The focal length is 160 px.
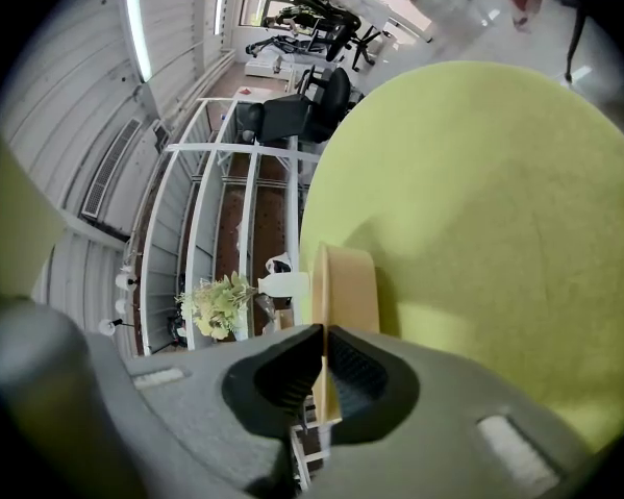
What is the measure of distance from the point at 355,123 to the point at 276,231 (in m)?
1.989

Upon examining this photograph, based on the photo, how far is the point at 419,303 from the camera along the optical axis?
0.385ft

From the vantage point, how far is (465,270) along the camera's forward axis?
0.264 feet

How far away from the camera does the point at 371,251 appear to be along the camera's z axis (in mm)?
182

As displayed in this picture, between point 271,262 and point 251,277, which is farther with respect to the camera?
point 251,277

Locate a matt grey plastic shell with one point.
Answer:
(569, 475)

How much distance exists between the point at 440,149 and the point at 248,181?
163.3 cm

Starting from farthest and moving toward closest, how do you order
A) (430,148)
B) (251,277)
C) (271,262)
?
(251,277) → (271,262) → (430,148)

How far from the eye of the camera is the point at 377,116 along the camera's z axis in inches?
5.82

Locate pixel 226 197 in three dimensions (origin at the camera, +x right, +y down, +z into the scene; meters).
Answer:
(-1.187, -0.716, 2.016)

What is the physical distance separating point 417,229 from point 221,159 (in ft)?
7.034

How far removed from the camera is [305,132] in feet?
3.691

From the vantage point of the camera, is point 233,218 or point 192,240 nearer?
point 192,240

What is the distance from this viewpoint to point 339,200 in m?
0.258

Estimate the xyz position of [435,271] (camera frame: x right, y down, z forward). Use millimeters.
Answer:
(96, 17, 103)

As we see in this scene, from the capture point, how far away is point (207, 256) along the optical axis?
5.244ft

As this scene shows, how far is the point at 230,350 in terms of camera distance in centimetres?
7.3

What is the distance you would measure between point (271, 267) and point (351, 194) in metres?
1.345
